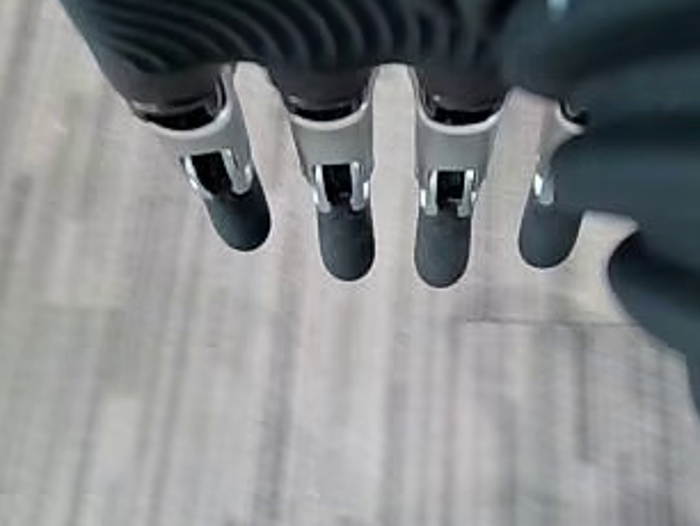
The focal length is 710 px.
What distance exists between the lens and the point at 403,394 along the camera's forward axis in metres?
0.626

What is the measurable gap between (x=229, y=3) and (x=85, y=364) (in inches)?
25.72

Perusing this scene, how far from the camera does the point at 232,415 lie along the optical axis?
0.643 meters

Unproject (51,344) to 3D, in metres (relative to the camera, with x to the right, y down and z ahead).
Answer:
(-0.279, 0.079, 0.696)

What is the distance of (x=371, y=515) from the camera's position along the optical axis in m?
0.588

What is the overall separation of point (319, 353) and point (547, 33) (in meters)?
0.599

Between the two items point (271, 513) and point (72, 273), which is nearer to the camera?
point (271, 513)

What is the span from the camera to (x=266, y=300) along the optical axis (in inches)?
26.83

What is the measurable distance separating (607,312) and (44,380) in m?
0.521

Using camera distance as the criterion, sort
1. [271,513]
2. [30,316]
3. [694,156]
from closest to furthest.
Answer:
[694,156]
[271,513]
[30,316]

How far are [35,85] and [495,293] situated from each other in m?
0.538

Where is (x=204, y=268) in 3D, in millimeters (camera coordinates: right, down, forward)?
(-138, 8, 706)

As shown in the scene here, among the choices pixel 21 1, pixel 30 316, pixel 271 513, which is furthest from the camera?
pixel 21 1

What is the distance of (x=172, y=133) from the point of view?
0.462 feet

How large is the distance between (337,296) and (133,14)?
0.588 m

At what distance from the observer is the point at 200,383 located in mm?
660

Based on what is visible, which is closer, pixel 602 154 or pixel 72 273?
pixel 602 154

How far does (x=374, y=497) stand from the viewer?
59.4cm

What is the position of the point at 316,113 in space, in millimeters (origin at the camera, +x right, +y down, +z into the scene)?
(-6, -27, 137)

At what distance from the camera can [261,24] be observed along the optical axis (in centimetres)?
8.7

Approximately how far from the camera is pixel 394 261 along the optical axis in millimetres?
678

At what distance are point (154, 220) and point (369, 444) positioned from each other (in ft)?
1.020

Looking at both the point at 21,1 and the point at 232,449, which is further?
the point at 21,1
